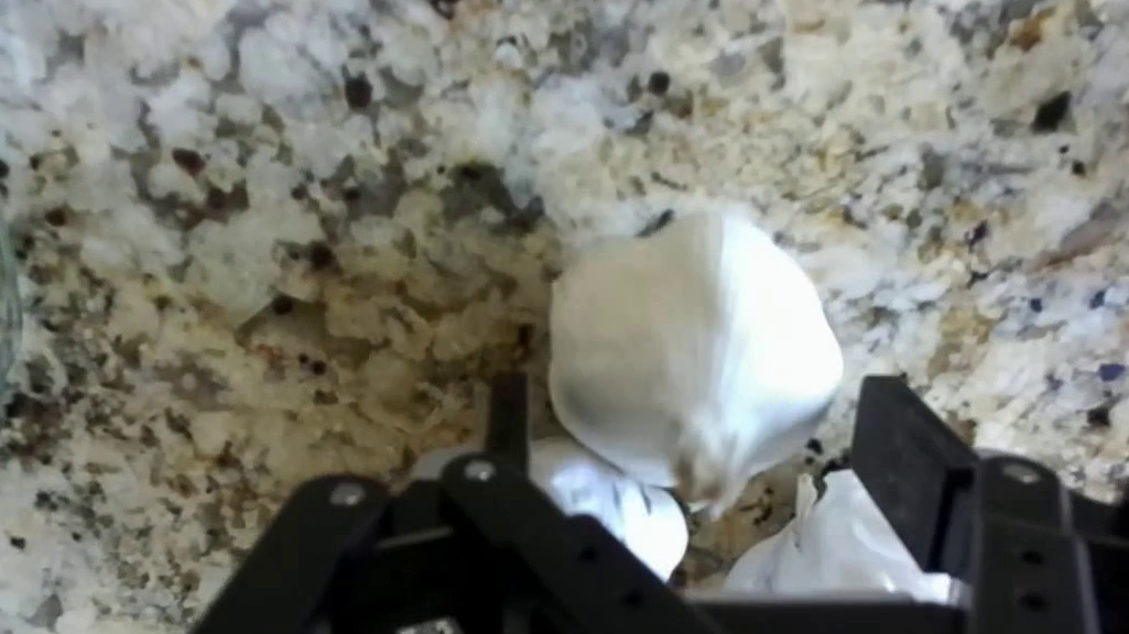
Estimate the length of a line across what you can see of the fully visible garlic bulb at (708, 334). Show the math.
True span ≈ 5.6 cm
Edge pixels: (580, 444), (794, 262)
Apparent span = √((794 - 580)² + (444 - 262)²) = 281 px
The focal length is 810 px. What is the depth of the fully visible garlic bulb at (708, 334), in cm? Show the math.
Depth = focal length × true span / apparent span = 810 × 5.6 / 281 = 16.1 cm
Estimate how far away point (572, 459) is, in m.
0.17
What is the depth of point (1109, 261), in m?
0.18
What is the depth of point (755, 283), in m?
0.15
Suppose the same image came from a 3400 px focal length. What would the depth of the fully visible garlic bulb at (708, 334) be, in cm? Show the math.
Depth = focal length × true span / apparent span = 3400 × 5.6 / 281 = 67.8 cm
